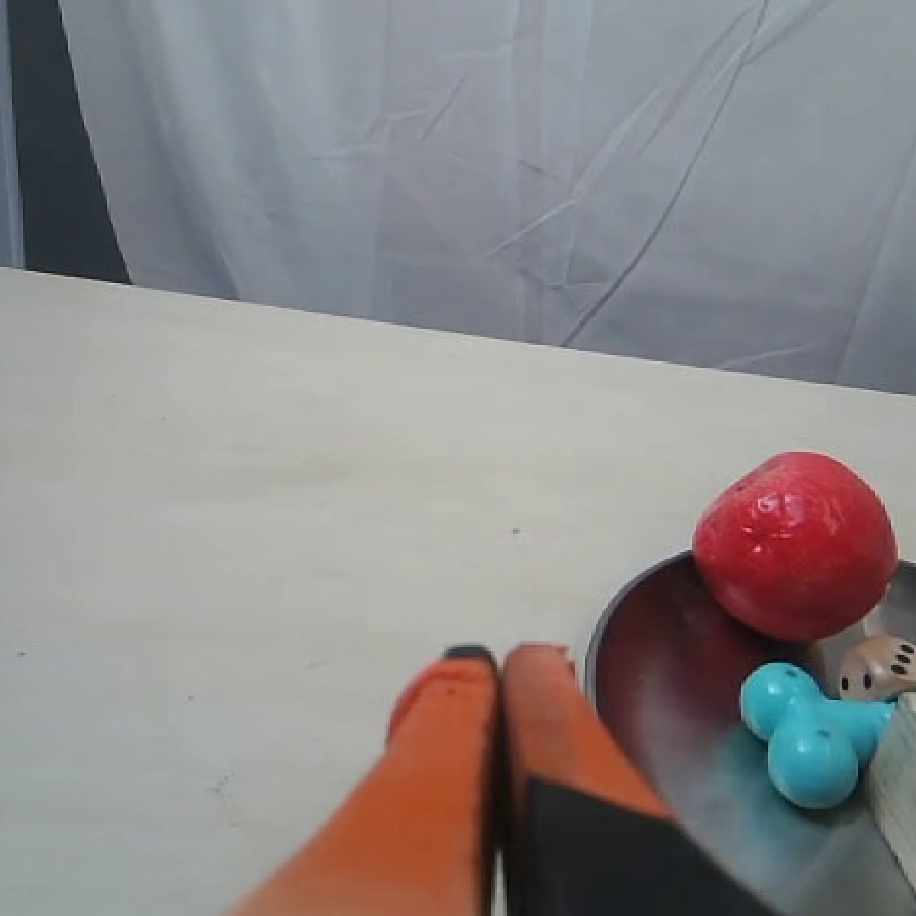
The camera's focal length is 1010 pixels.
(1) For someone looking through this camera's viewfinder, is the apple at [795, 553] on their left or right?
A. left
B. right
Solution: B
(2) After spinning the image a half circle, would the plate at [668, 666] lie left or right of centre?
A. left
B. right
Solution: A
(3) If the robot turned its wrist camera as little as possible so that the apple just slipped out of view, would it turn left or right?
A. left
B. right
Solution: A
